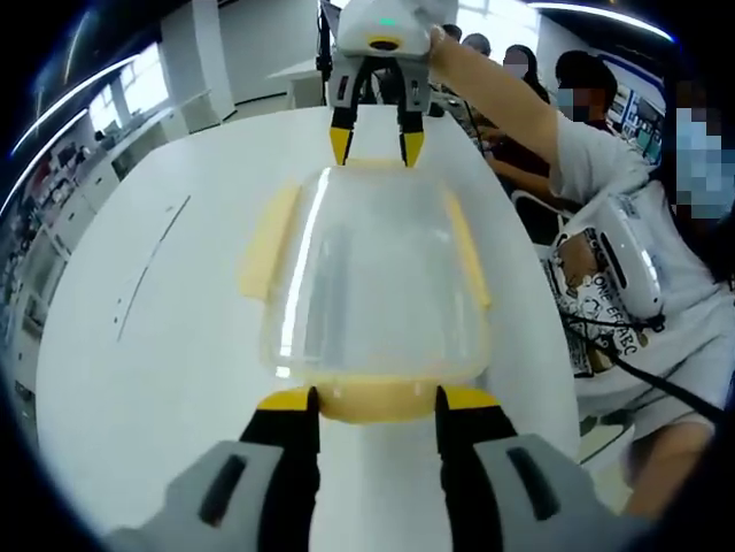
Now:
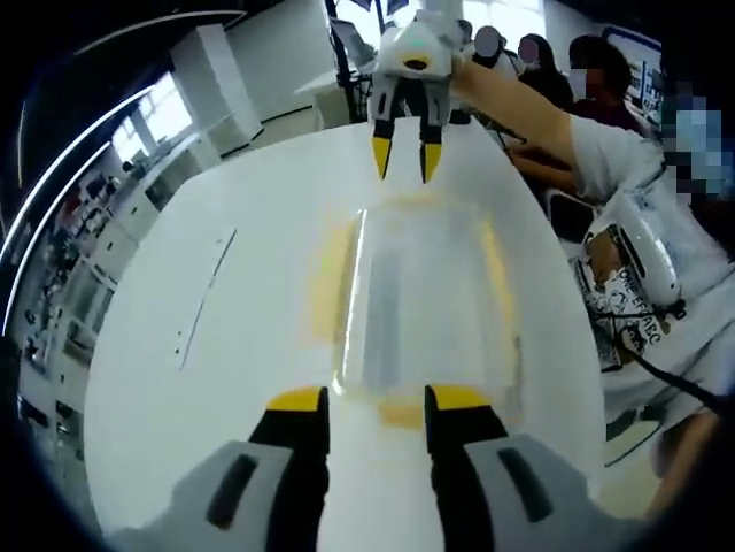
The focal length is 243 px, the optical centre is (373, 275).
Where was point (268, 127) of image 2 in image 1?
[241, 109]
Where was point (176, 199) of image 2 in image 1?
[137, 169]
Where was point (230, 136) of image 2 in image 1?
[202, 114]
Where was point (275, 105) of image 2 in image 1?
[250, 87]
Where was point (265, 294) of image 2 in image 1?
[207, 261]
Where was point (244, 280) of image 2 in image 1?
[188, 245]
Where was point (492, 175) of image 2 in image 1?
[461, 161]
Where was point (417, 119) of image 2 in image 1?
[392, 107]
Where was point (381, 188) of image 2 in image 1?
hidden
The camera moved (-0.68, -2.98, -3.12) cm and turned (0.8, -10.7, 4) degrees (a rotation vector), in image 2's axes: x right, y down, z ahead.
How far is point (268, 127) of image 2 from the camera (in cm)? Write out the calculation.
Same point in image 1: (241, 109)
Lens distortion: too large to triangulate
Depth ≈ 374.0 cm
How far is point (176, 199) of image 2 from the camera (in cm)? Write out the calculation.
Same point in image 1: (137, 169)
Lens distortion: too large to triangulate
Depth ≈ 71.3 cm
